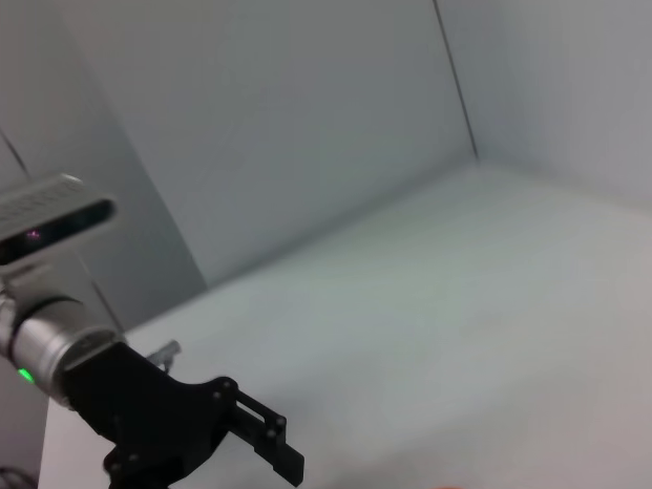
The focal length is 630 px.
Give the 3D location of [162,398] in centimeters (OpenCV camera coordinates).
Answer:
(-9.3, 8.7, 36.4)

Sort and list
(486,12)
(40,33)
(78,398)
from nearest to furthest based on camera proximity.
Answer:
(78,398), (486,12), (40,33)

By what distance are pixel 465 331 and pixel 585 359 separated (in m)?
0.10

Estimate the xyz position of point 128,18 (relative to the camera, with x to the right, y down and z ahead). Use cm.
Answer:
(-20.6, -23.6, 67.2)

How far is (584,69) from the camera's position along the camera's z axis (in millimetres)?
577

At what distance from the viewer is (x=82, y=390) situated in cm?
37.2

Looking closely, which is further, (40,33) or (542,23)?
(40,33)

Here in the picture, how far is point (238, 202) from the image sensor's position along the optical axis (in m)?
0.77

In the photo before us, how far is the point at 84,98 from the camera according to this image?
0.81m

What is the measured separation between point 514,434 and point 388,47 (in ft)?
1.67

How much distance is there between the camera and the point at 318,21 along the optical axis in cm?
73.1

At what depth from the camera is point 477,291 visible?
0.57 metres

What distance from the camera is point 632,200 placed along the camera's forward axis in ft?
1.97

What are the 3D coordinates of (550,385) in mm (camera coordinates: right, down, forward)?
(153, 96, 435)

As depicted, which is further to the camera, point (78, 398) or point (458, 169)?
point (458, 169)

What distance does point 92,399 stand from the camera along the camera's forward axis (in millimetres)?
367

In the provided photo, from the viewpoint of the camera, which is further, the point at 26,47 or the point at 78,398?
the point at 26,47

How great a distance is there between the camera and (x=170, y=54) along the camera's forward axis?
2.282ft

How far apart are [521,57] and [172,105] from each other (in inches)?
14.86

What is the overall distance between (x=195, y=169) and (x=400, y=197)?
263mm

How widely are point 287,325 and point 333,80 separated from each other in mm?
306

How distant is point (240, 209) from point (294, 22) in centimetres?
22.5

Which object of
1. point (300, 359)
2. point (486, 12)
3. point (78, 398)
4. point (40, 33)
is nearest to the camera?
point (78, 398)
